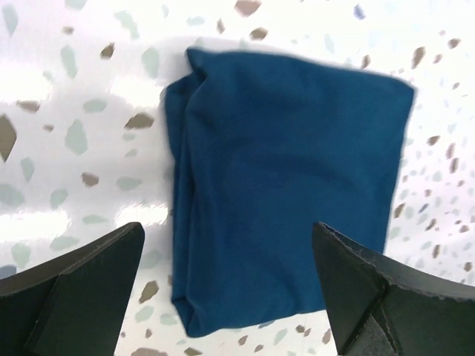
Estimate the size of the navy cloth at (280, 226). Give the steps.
Real size ≈ 21.1 cm
Edge pixels: (275, 319), (291, 58)
Size in pixels = √((291 - 275)² + (319 - 58)²) = 261 px
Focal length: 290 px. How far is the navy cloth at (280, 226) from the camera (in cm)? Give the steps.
Depth = focal length × real size / size in pixels = 290 × 21.1 / 261 = 23.4 cm
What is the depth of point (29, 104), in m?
0.173
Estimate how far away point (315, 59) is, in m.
0.248
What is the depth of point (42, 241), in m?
0.192
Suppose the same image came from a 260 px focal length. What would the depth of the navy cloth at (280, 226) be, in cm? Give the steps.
Depth = focal length × real size / size in pixels = 260 × 21.1 / 261 = 21.0 cm
